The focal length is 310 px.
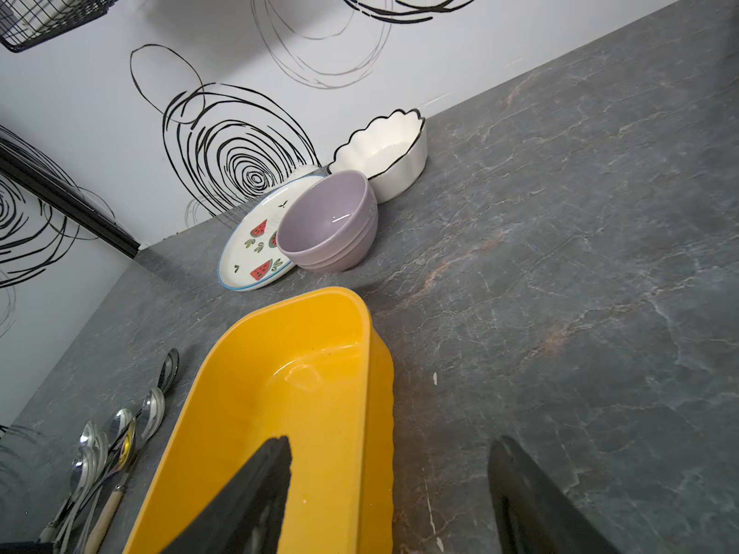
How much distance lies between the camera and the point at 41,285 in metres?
0.70

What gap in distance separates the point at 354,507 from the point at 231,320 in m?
0.32

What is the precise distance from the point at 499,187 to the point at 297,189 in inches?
13.10

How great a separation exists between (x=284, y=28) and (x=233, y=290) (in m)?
0.36

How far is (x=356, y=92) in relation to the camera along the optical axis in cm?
49.8

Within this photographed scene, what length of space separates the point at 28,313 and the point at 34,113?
0.37 metres

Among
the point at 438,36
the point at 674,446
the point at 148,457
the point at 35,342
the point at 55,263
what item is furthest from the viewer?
the point at 55,263

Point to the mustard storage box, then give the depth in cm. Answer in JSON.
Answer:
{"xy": [290, 364], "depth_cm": 30.6}

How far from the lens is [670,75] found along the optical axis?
277 millimetres

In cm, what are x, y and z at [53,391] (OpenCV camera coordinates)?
(-54.3, 18.5, 56.9)

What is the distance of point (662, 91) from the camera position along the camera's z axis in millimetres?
271

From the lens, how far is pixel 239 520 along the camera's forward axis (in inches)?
2.69

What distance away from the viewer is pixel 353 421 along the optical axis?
23.8 centimetres

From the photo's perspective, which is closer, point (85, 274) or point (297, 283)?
point (297, 283)

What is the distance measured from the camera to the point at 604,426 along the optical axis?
0.535 ft

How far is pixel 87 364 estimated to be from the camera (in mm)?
563

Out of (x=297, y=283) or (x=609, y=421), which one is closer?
(x=609, y=421)

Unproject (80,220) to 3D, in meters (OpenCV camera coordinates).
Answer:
(-0.672, -0.122, 0.766)
